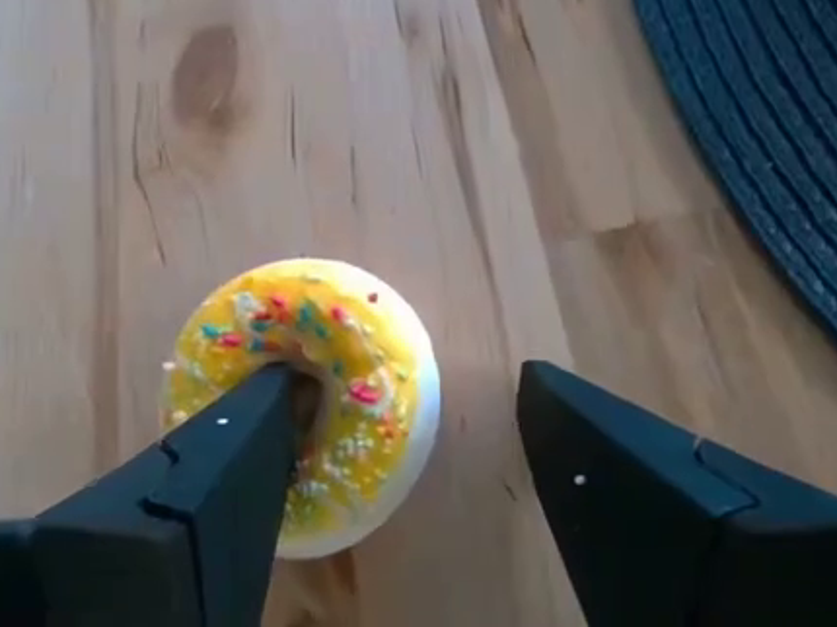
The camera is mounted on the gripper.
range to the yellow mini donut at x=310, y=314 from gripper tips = 2 cm
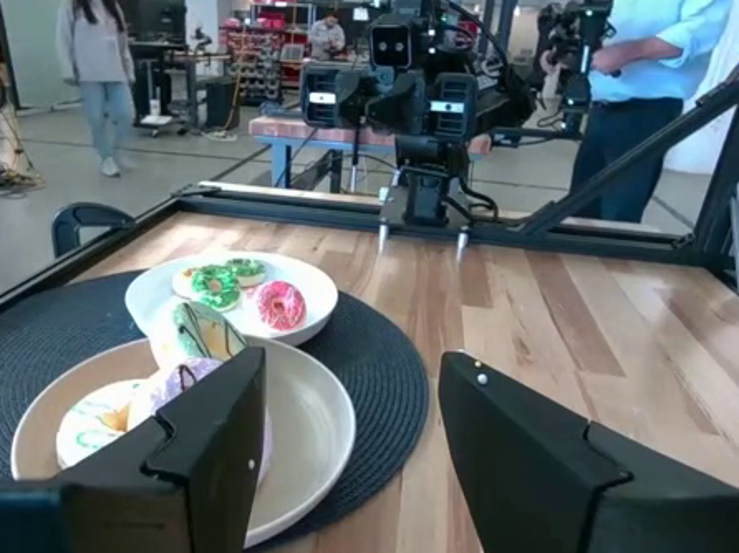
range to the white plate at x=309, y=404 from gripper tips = 26 cm
